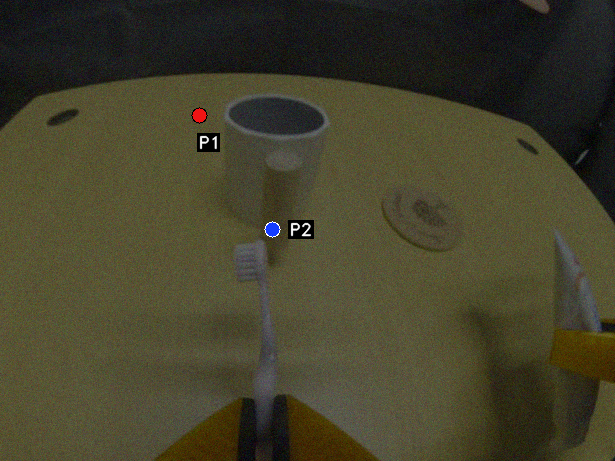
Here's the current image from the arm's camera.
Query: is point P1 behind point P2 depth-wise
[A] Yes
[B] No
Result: A
